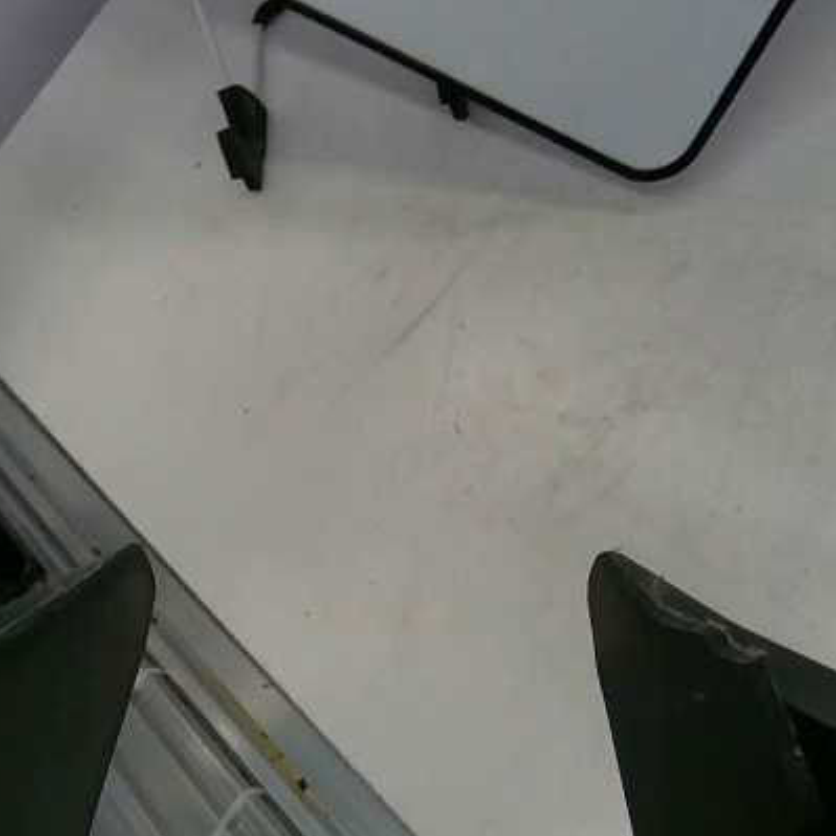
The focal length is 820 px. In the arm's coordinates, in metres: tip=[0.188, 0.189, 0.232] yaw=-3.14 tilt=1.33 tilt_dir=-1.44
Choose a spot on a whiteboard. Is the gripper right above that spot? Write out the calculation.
Whiteboard: at (570, 51)
Going straight down, the gripper lands at: (631, 718)
Error right in the image ≈ 0.020 m (as if seen from straight overhead; perspective puts the point's pixel left of the landing spot)
Error up in the image ≈ 0.266 m
Image right, in the arm's axes = (cos(yaw), sin(yaw)) = (cos(-3.14), sin(-3.14)) = (-1.000, -0.002)
Image up, in the arm's axes = (-sin(yaw), cos(yaw)) = (0.002, -1.000)
Move = error right * image right + error up * image up = 0.020 * (-1.000, -0.002) + 0.266 * (0.002, -1.000) = (-0.019, -0.266) m
Goal = tip + move = (0.188, 0.189) + (-0.019, -0.266) = (0.169, -0.077) m
Length of the move = sqrt((-0.019)^2 + (-0.266)^2) = 0.267 m
Lined up (within 0.02 m)? 0.267 >= 0.02, so no
